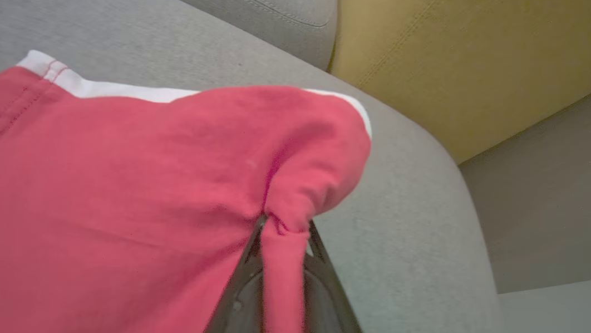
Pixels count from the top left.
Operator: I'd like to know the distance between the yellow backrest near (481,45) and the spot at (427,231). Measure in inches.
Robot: The segment joining the yellow backrest near (481,45) and the spot at (427,231) has a length of 9.9 inches.
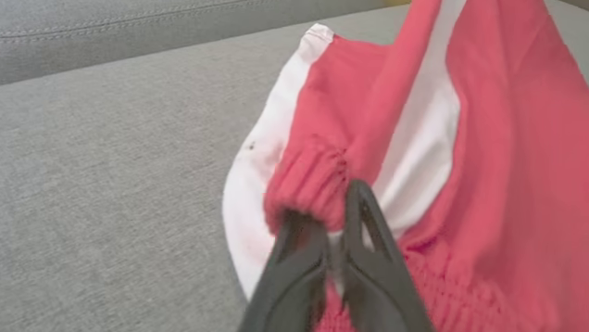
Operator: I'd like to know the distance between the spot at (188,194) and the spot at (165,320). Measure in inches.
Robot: The segment joining the spot at (188,194) and the spot at (165,320) has a length of 2.6 inches.
